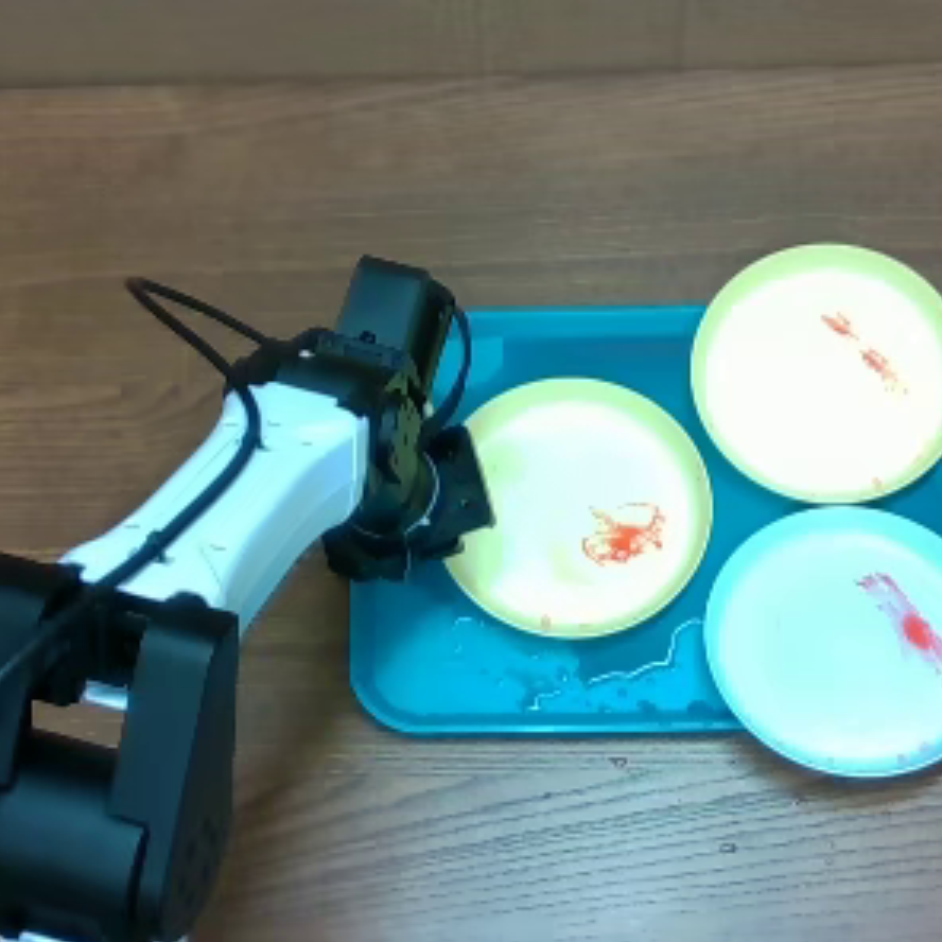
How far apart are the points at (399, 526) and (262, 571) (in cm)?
23.4
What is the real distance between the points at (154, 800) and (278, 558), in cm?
13.8
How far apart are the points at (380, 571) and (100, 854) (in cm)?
37.6
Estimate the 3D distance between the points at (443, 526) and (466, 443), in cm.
5.1
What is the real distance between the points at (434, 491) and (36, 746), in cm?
34.2
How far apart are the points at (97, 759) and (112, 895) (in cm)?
5.0
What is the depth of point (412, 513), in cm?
80.6
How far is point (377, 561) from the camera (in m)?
0.846
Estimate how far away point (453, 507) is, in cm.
84.5
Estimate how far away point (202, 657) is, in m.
0.486
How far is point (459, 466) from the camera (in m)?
0.850
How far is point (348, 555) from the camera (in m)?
0.851
